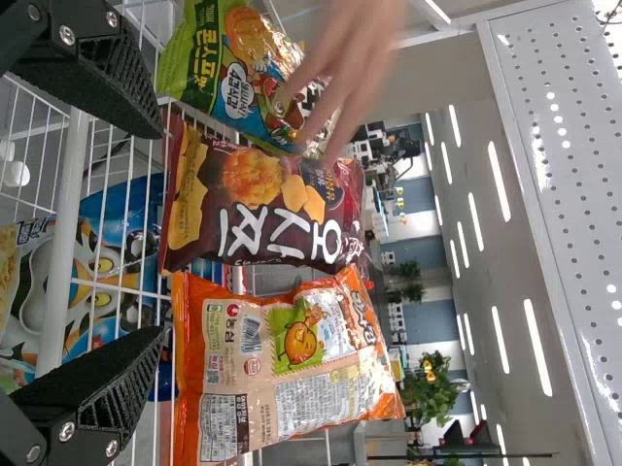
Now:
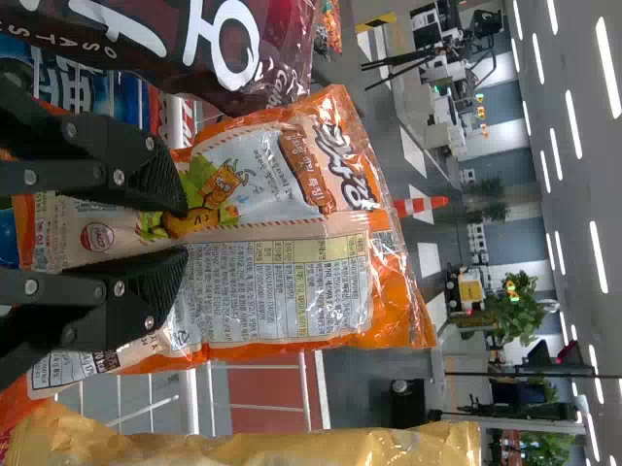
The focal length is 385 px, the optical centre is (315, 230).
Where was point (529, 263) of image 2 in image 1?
[442, 343]
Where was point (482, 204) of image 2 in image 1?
[401, 285]
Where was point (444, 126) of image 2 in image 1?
[369, 213]
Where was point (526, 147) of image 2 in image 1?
[438, 235]
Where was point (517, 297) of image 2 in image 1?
[433, 377]
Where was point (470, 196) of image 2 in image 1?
[391, 277]
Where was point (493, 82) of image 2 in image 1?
[410, 176]
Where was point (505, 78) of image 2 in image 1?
[420, 174]
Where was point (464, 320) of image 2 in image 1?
hidden
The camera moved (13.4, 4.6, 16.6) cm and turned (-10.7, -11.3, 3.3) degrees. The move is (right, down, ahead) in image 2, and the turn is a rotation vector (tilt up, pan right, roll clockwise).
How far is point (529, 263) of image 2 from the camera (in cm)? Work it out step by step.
In image 1: (442, 343)
Lens distortion: small
Corrected for the turn = (442, 343) rotated by (10.7, 11.3, -3.3) degrees = (532, 265)
Parallax in x = 532 - 529 = 3 px, too small to triangulate
Depth by eye: about 637.9 cm
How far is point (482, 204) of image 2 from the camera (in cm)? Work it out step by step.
In image 1: (401, 285)
Lens distortion: small
Corrected for the turn = (401, 285) rotated by (10.7, 11.3, -3.3) degrees = (486, 206)
Parallax in x = 486 - 482 = 4 px, too small to triangulate
Depth by eye: about 689.5 cm
